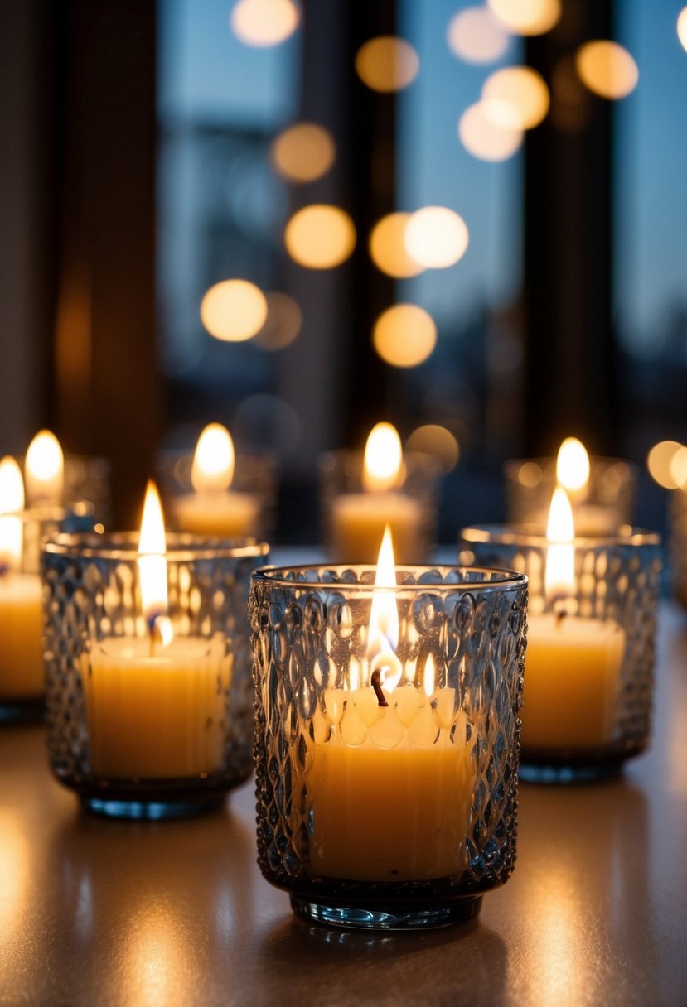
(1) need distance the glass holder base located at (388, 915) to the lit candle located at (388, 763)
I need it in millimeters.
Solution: 36mm.
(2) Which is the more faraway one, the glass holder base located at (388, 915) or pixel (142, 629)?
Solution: Pixel (142, 629).
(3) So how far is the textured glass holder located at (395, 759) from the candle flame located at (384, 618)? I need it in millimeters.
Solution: 34mm.
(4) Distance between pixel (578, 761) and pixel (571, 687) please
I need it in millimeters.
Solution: 24mm.
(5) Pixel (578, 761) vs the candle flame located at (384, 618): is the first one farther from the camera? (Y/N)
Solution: Y.
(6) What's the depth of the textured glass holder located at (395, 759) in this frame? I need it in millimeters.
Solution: 511mm.
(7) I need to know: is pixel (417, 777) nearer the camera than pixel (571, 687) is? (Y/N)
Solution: Y.
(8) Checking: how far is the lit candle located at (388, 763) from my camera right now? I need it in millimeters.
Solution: 511mm.
